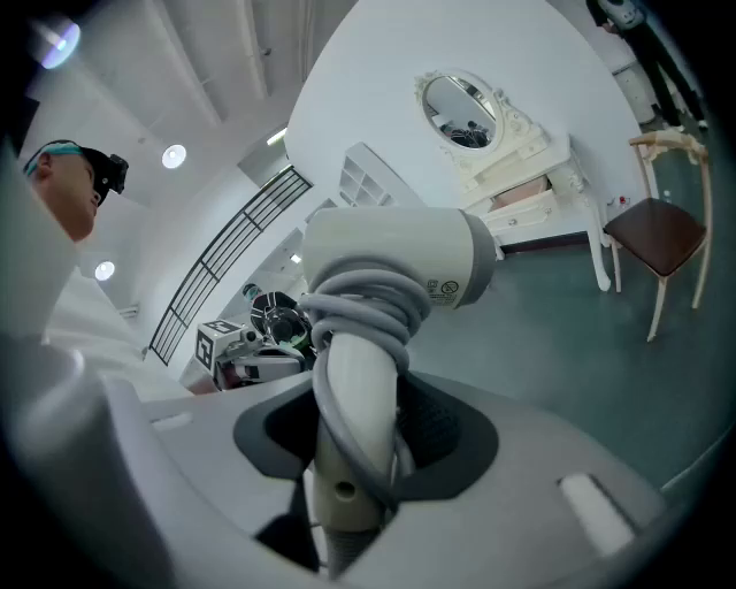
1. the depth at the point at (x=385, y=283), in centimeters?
Estimated at 9.7 centimeters.
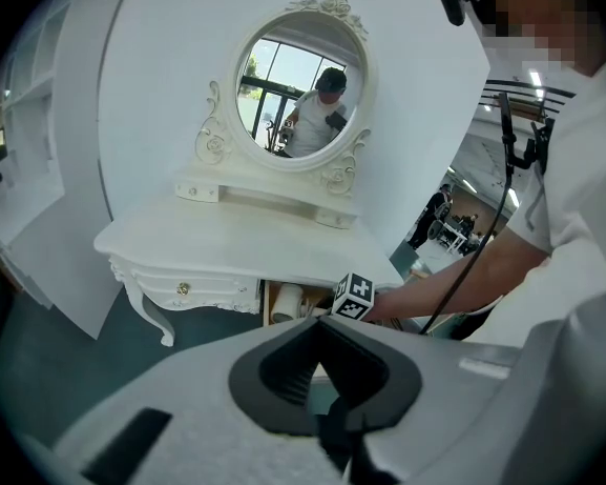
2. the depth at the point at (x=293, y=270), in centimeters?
Estimated at 42.2 centimeters.
